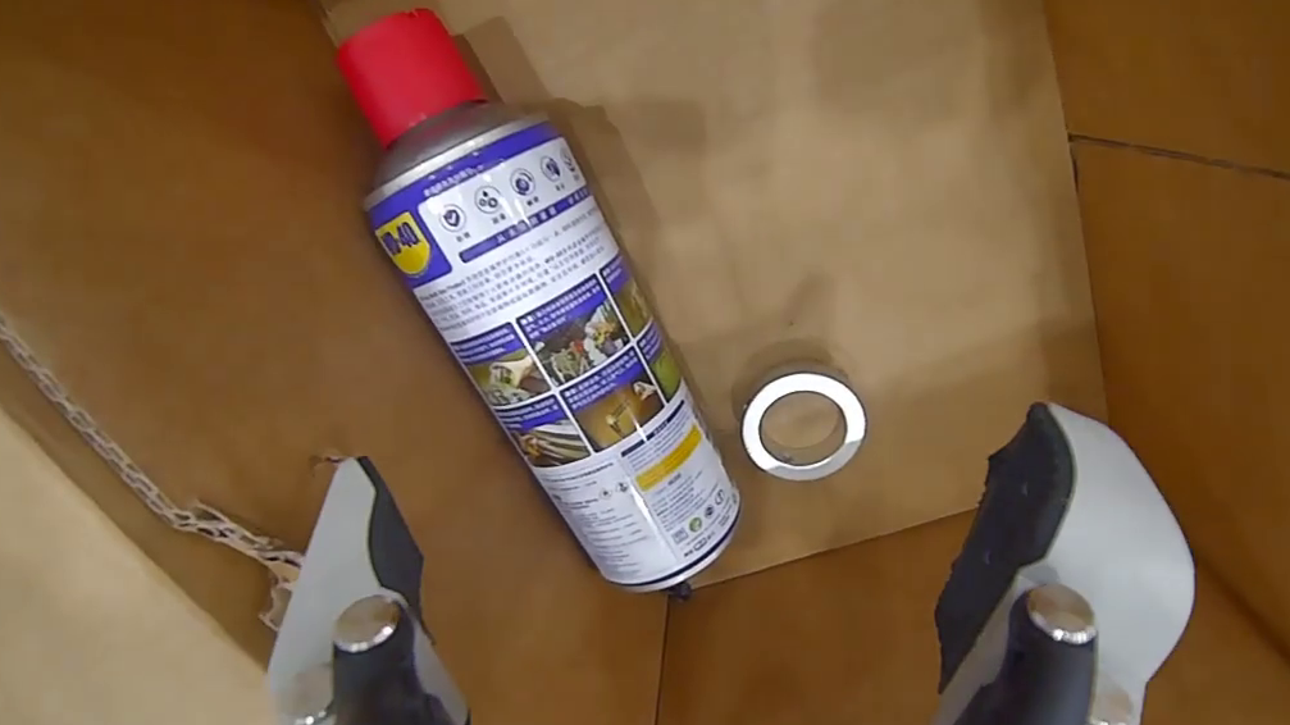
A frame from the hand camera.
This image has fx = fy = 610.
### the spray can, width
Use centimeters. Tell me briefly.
Looks like 6.0 cm.

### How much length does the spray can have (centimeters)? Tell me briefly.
Approximately 18.9 cm.

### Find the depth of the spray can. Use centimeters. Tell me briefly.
17.5 cm from the camera.

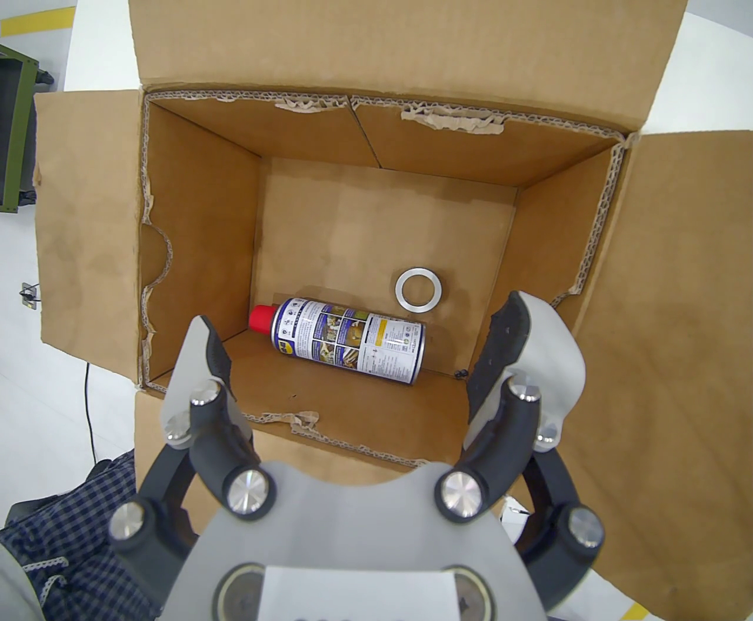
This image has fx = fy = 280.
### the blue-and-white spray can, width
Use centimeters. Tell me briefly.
Looks like 6.2 cm.

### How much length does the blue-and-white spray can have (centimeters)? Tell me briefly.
Approximately 19.0 cm.

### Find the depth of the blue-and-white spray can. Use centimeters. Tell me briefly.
27.9 cm from the camera.

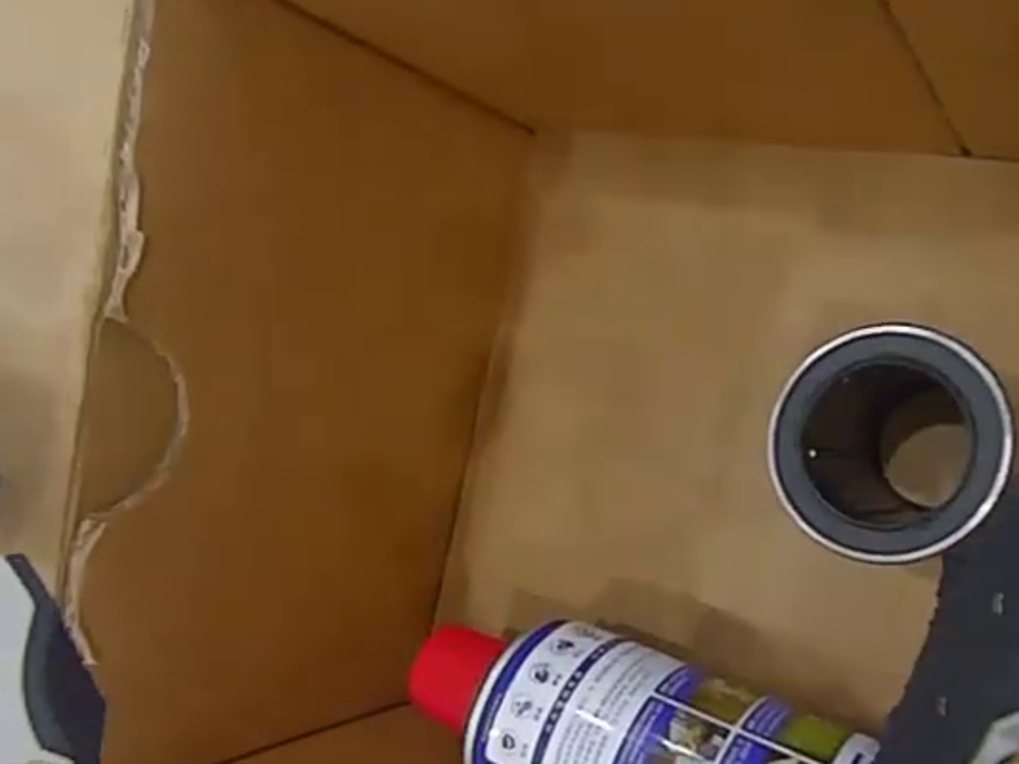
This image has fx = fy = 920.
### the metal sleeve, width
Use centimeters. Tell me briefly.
Looks like 5.1 cm.

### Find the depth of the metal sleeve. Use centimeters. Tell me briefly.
24.3 cm from the camera.

